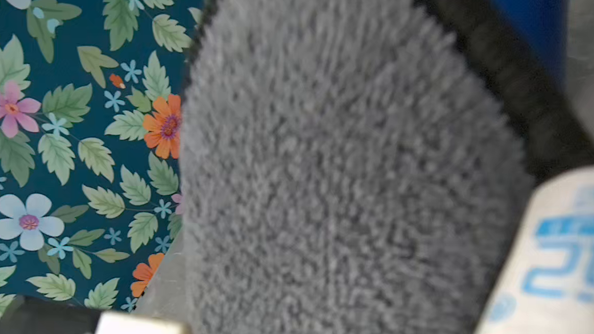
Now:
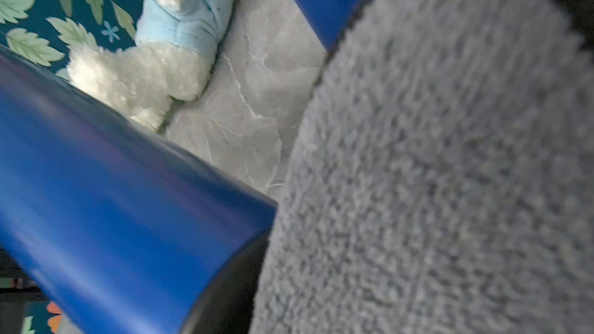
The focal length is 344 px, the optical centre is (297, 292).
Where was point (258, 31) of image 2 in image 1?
hidden
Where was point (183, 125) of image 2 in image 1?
hidden
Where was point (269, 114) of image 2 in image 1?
hidden
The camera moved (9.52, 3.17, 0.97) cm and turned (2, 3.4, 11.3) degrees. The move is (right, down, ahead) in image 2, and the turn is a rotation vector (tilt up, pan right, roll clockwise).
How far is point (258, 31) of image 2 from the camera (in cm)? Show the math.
Match in image 1: hidden, so can't triangulate
Depth ~ 44.4 cm
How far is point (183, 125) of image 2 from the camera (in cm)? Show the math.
Match in image 1: hidden, so can't triangulate
Depth ~ 49.5 cm
